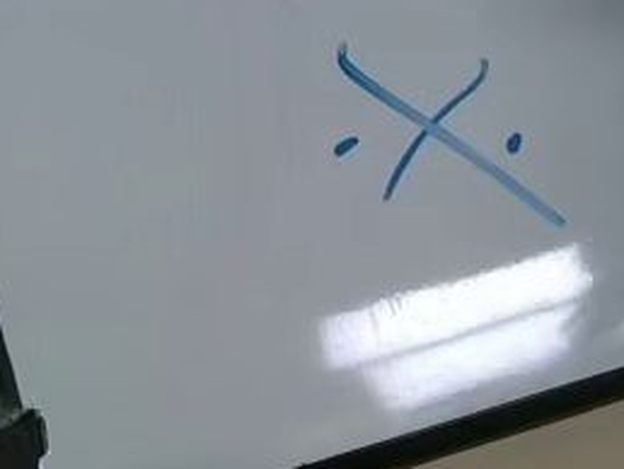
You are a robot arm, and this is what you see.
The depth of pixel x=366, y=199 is 17.3 centimetres.
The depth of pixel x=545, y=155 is 18.4 centimetres.
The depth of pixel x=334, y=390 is 15.9 centimetres.
